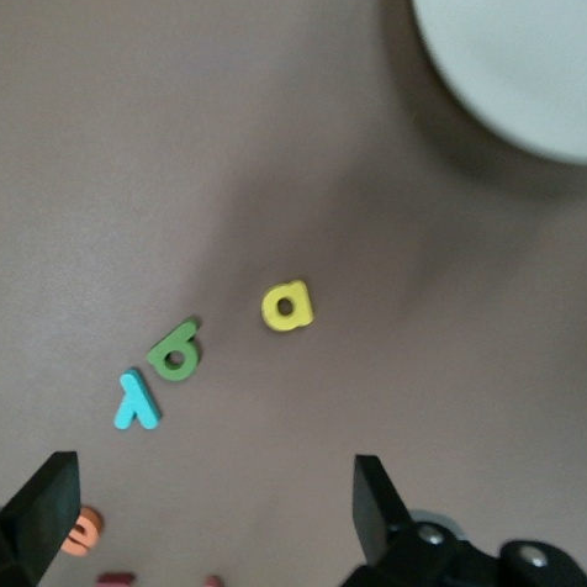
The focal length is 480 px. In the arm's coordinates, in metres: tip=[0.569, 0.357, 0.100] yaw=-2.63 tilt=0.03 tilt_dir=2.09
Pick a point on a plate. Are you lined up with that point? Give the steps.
Plate: at (546, 69)
Going straight down, the gripper lands at: (231, 369)
Gap right in the picture ~ 0.164 m
Gap up in the picture ~ 0.158 m
Picture right, in the arm's axes = (cos(yaw), sin(yaw)) = (cos(-2.63), sin(-2.63)) = (-0.872, -0.490)
Picture up, in the arm's axes = (-sin(yaw), cos(yaw)) = (0.490, -0.872)
Move = gap right * picture right + gap up * picture up = 0.164 * (-0.872, -0.490) + 0.158 * (0.490, -0.872) = (-0.066, -0.218) m
Target = tip + move = (0.569, 0.357) + (-0.066, -0.218) = (0.503, 0.139) m
Length of the move = sqrt((-0.066)**2 + (-0.218)**2) = 0.228 m
Lined up (within 0.02 m)? 0.228 >= 0.02, so no
